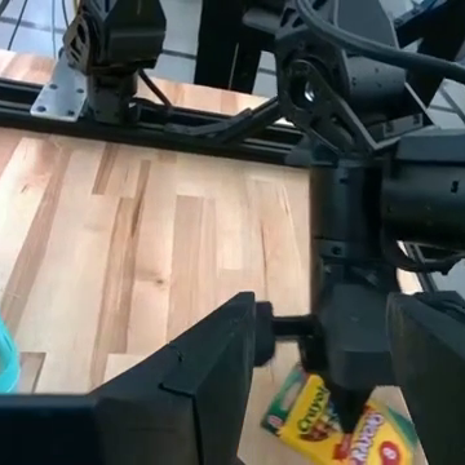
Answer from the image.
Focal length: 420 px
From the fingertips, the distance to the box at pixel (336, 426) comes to 262 mm.
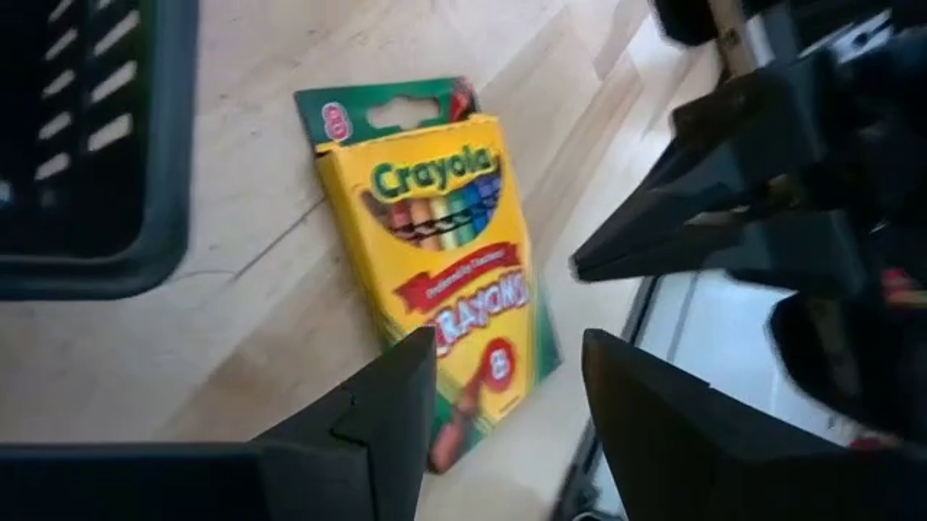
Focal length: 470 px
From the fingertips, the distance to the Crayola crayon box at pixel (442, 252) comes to 44 mm.
